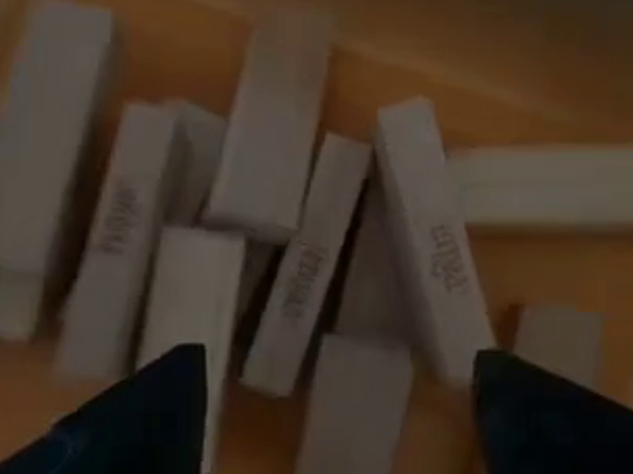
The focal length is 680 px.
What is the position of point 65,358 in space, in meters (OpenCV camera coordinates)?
(-0.066, 0.032, 0.172)

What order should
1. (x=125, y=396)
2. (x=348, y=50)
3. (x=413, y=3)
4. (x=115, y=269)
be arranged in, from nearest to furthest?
1. (x=125, y=396)
2. (x=115, y=269)
3. (x=413, y=3)
4. (x=348, y=50)

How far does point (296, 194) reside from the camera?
0.621 feet

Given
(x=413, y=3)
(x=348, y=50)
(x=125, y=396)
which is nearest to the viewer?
(x=125, y=396)

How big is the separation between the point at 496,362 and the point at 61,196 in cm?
12.6

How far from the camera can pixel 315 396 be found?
178 millimetres

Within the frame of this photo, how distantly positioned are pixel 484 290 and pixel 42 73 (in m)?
0.15

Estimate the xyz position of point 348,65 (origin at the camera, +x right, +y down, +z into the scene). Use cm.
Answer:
(1.0, -5.5, 22.0)

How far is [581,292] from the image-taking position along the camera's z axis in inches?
8.64

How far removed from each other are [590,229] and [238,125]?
113 millimetres

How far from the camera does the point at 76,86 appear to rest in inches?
7.20

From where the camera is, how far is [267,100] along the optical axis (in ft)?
0.65

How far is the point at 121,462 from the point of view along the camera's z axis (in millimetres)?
66

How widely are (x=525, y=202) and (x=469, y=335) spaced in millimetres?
50

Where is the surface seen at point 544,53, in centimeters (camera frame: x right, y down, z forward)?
(6.5, -5.3, 20.0)

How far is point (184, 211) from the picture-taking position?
0.18 m

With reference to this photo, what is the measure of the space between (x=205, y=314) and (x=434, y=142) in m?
0.08

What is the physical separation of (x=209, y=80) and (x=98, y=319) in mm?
91

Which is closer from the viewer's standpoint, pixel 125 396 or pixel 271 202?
pixel 125 396

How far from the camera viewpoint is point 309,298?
189 millimetres

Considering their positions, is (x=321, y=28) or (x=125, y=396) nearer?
(x=125, y=396)

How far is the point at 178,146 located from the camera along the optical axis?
185mm

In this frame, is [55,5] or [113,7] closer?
[55,5]
